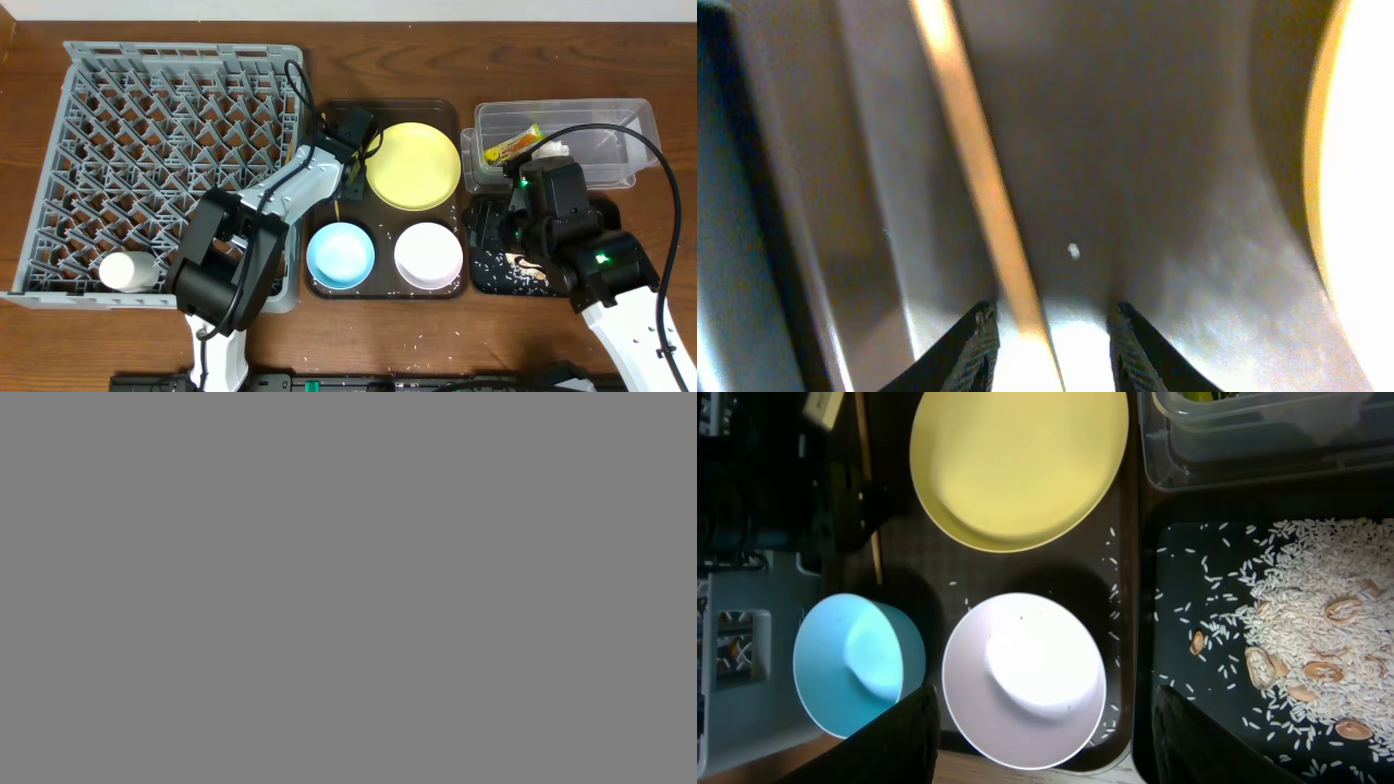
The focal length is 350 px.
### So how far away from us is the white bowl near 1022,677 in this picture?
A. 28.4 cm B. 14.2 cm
A

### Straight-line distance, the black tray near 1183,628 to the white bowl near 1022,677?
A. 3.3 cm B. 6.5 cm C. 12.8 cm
C

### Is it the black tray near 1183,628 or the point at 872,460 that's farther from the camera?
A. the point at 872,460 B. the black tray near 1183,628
A

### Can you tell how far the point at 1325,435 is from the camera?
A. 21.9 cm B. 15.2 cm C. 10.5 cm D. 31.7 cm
A

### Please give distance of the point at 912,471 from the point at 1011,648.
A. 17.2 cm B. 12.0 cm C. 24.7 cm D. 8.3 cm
A

